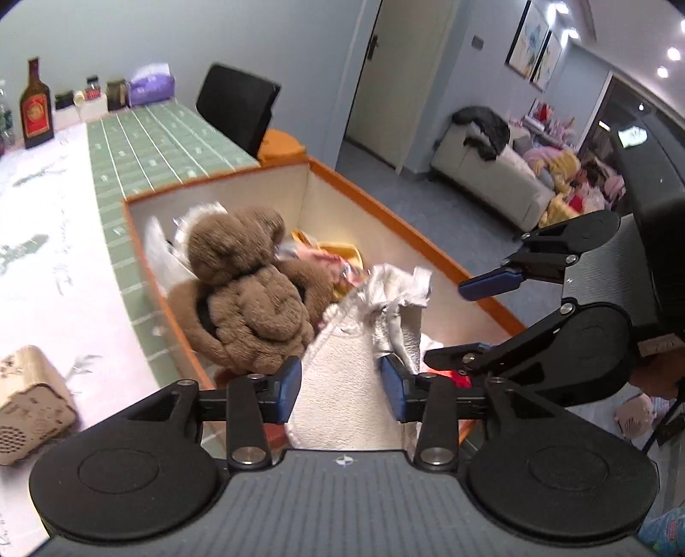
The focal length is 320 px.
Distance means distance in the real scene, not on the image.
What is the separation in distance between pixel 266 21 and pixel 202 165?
826mm

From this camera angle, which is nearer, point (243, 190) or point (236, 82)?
point (243, 190)

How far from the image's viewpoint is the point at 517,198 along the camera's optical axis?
206.0 centimetres

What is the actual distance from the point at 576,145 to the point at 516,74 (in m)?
1.974

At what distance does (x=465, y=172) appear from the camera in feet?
7.471

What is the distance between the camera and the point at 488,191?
2.199 meters

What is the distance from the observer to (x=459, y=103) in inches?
83.70

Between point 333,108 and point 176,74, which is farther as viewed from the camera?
point 333,108

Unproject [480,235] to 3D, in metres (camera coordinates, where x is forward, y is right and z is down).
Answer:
(2.104, 0.964, -0.366)

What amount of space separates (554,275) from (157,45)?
114.1 cm

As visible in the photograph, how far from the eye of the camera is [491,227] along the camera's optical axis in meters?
2.243

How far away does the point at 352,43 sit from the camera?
3.741 ft

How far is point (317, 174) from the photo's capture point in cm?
34.3

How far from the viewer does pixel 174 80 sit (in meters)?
0.726

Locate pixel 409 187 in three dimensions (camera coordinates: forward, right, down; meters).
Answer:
(2.359, 0.500, -0.766)

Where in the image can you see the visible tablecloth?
[51, 274]

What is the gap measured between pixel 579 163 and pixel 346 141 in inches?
89.70

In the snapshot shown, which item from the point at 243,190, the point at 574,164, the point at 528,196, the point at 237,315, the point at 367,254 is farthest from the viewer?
the point at 574,164

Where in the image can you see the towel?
[342,385]
